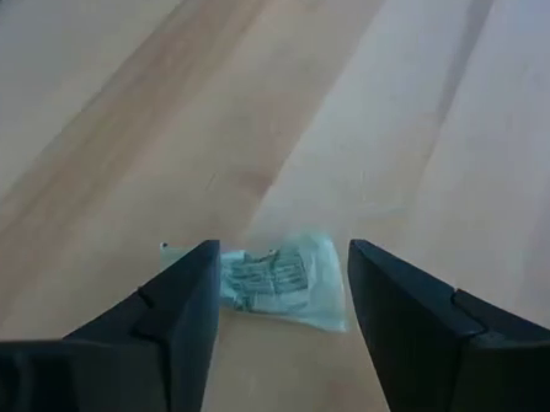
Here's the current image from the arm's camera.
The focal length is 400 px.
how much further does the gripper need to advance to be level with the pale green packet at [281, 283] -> 0.2 inches
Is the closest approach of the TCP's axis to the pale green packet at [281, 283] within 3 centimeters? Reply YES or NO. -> YES
